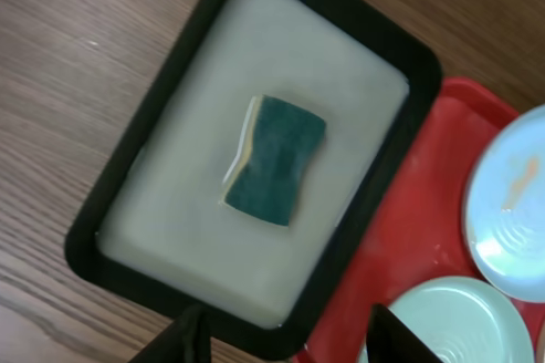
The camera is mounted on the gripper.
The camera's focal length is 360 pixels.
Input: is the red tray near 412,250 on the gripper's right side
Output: Yes.
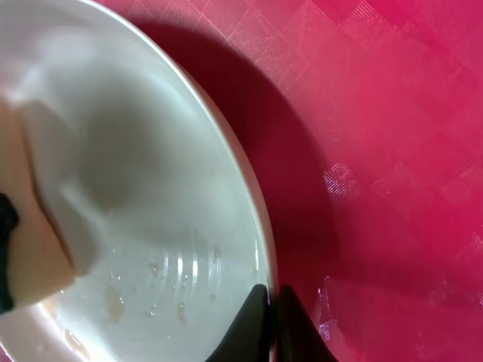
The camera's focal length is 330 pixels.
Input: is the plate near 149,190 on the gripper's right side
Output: No.
